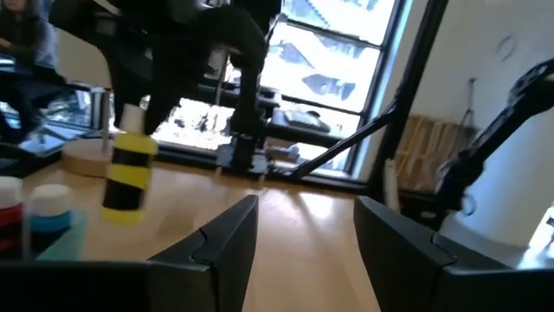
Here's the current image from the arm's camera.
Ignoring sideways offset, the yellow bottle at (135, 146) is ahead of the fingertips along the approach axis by 5 inches.
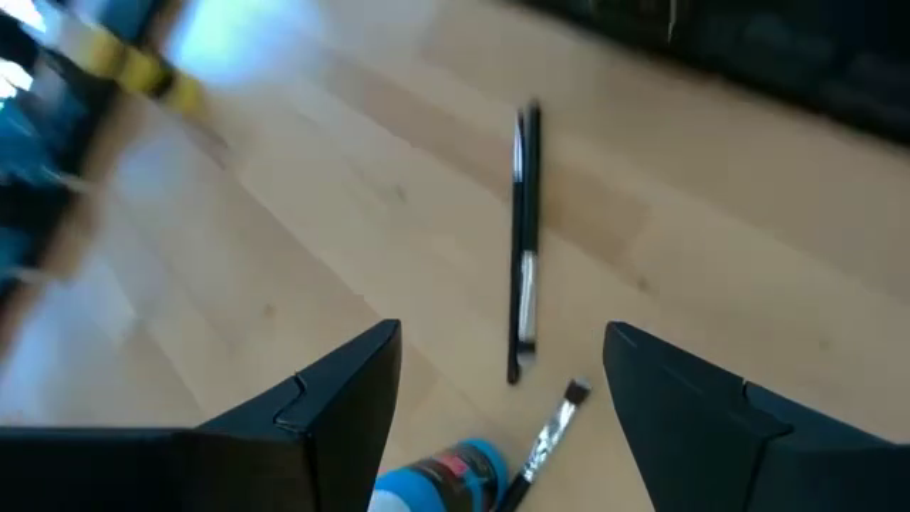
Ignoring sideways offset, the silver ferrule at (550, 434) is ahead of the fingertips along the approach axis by 3 inches.
